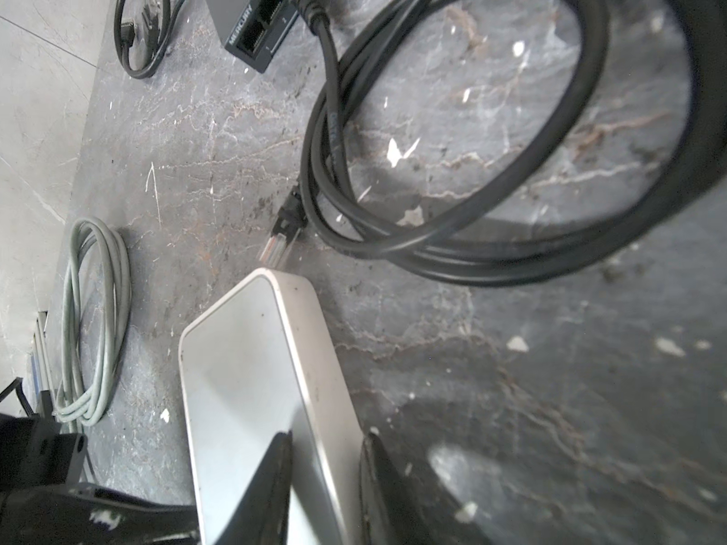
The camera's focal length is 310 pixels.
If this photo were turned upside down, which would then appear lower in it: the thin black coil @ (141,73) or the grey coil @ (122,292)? the thin black coil
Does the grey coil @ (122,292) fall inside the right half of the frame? no
